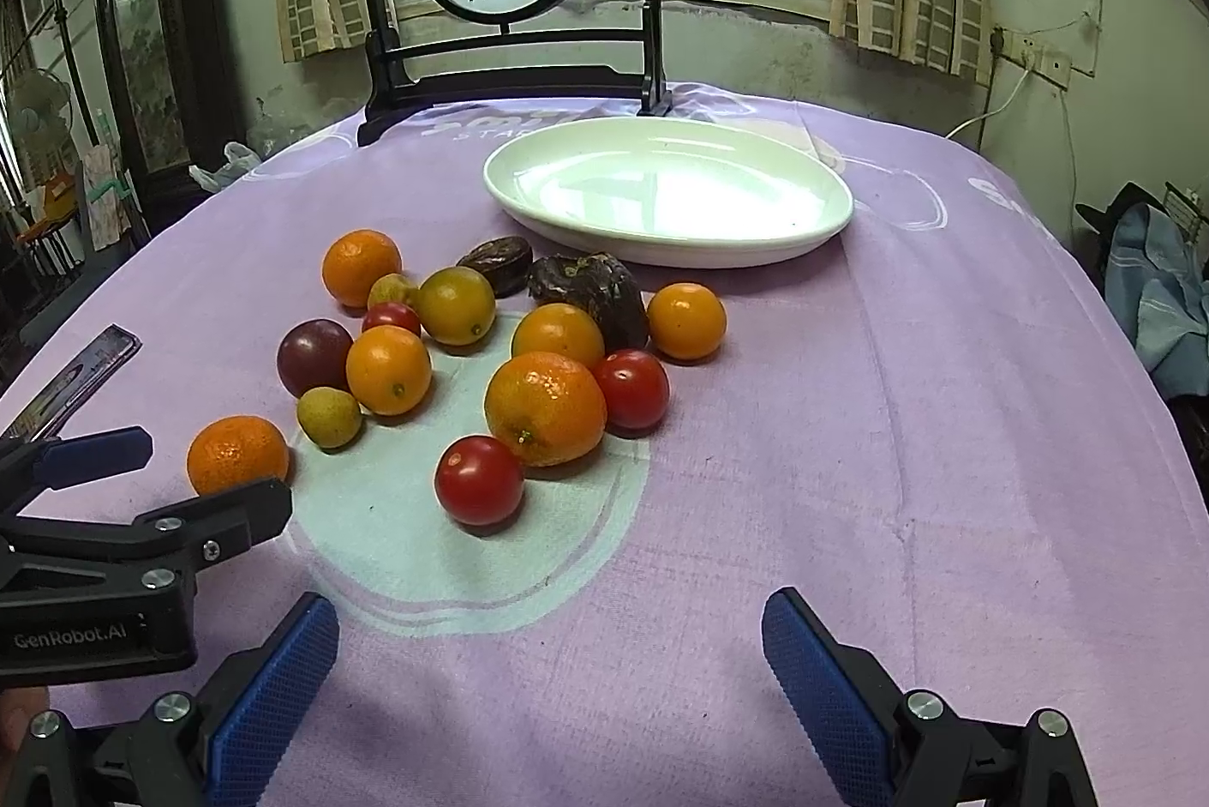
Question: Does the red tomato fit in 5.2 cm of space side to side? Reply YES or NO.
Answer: YES

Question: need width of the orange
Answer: 4.0 cm

